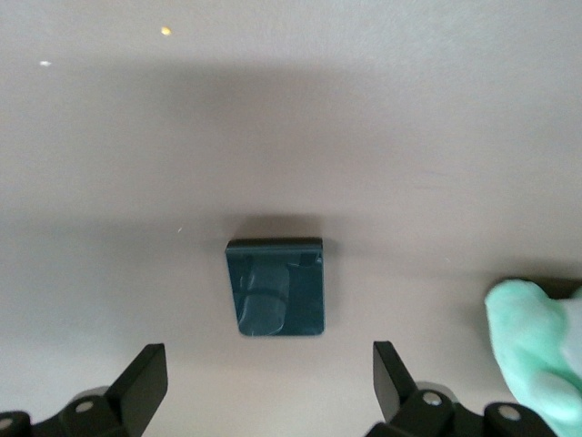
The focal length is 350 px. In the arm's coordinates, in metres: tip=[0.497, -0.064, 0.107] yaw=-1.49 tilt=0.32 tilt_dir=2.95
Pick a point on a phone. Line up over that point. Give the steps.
Phone: at (276, 286)
Going straight down, the gripper lands at: (287, 251)
Gap right in the picture ≈ -0.008 m
Gap up in the picture ≈ -0.030 m
Picture right, in the arm's axes = (cos(yaw), sin(yaw)) = (cos(-1.49), sin(-1.49)) = (0.081, -0.997)
Picture up, in the arm's axes = (-sin(yaw), cos(yaw)) = (0.997, 0.081)
Move = gap right × picture right + gap up × picture up = -0.008 × (0.081, -0.997) + (-0.030) × (0.997, 0.081) = (-0.031, 0.006) m
New position = tip + move = (0.497, -0.064) + (-0.031, 0.006) = (0.466, -0.058) m
Distance to move = √((-0.031)² + 0.006²) = 0.032 m
Lined up to begin with (within 0.02 m)? 0.032 ≥ 0.02, so no
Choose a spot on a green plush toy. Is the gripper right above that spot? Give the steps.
Green plush toy: at (536, 336)
Going straight down, the gripper lands at: (287, 251)
Gap right in the picture ≈ 0.159 m
Gap up in the picture ≈ -0.035 m
Picture right, in the arm's axes = (cos(yaw), sin(yaw)) = (cos(-1.49), sin(-1.49)) = (0.081, -0.997)
Picture up, in the arm's axes = (-sin(yaw), cos(yaw)) = (0.997, 0.081)
Move = gap right × picture right + gap up × picture up = 0.159 × (0.081, -0.997) + (-0.035) × (0.997, 0.081) = (-0.022, -0.161) m
New position = tip + move = (0.497, -0.064) + (-0.022, -0.161) = (0.475, -0.225) m
Distance to move = √((-0.022)² + (-0.161)²) = 0.162 m
Lined up (within 0.02 m)? 0.162 ≥ 0.02, so no
